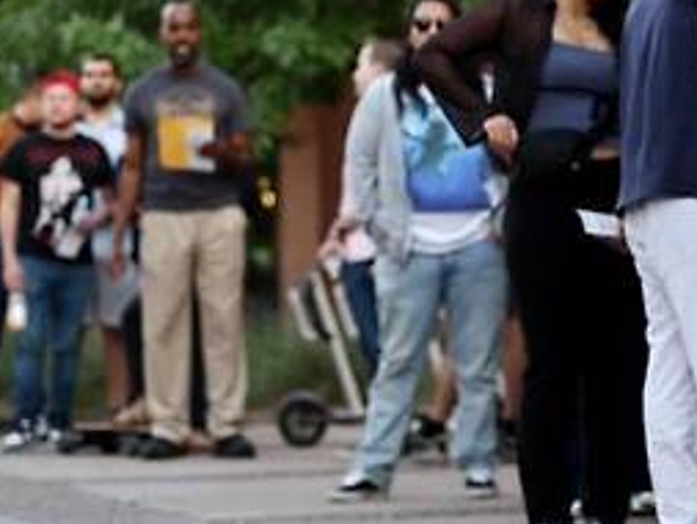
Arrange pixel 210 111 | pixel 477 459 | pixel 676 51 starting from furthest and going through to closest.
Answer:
pixel 210 111, pixel 477 459, pixel 676 51

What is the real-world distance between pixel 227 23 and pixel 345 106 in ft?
49.1

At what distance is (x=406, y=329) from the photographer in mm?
21309

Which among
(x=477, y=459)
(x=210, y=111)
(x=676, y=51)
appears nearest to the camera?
(x=676, y=51)

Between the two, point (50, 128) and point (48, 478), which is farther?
point (50, 128)

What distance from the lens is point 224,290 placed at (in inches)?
1037

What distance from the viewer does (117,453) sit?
28094mm

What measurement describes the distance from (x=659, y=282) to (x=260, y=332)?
25632mm

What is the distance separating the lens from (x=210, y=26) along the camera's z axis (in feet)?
134

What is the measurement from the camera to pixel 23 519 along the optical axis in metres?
19.8

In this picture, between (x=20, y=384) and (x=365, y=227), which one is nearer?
(x=365, y=227)

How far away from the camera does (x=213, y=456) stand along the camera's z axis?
2700 cm

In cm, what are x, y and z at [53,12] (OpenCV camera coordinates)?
(-220, -186, 4232)

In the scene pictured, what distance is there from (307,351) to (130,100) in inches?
429

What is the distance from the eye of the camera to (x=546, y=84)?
57.5ft

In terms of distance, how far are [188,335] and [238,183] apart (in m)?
0.77

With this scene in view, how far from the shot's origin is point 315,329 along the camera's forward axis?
30.6m

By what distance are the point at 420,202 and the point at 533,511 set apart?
184 inches

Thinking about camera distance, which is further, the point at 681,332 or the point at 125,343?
the point at 125,343

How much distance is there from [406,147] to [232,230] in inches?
148

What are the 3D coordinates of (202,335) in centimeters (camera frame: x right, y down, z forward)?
(-69, 34, 2679)

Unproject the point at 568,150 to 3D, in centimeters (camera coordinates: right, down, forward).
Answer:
(68, -34, 1740)

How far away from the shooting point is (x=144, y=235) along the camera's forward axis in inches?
1036
